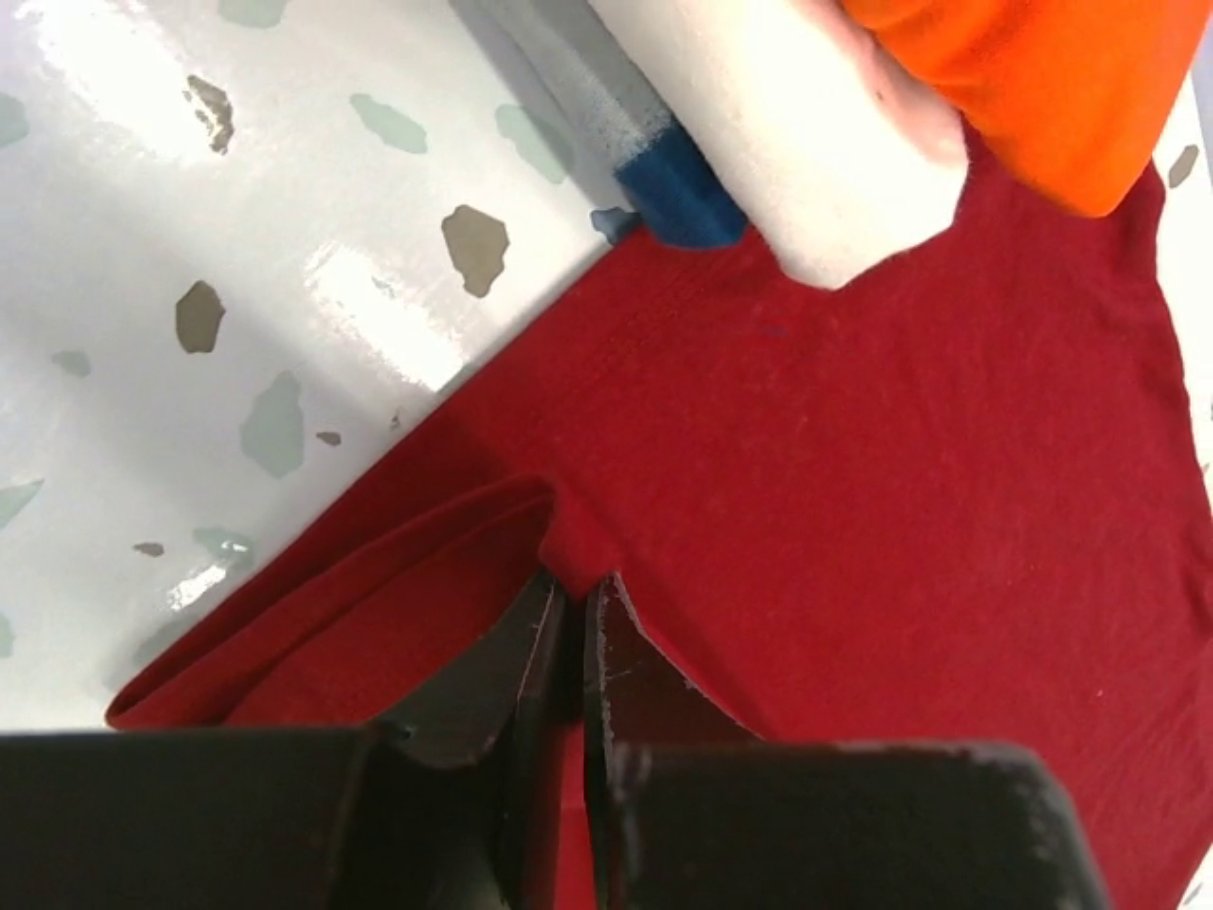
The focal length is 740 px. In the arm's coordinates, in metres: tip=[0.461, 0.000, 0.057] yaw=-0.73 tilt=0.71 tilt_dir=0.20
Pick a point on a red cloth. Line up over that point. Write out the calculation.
Red cloth: at (899, 507)
Where the gripper would land: (507, 517)
Gap right in the image ≈ 0.144 m
Gap up in the image ≈ -0.023 m
Image right, in the arm's axes = (cos(yaw), sin(yaw)) = (cos(-0.73), sin(-0.73)) = (0.745, -0.667)
Image up, in the arm's axes = (-sin(yaw), cos(yaw)) = (0.667, 0.745)
Move = gap right × image right + gap up × image up = 0.144 × (0.745, -0.667) + (-0.023) × (0.667, 0.745) = (0.092, -0.113) m
Target = tip + move = (0.461, 0.000) + (0.092, -0.113) = (0.553, -0.113) m
Distance to move = √(0.092² + (-0.113)²) = 0.146 m
Lined up before the move (within 0.02 m)? 0.146 ≥ 0.02, so no
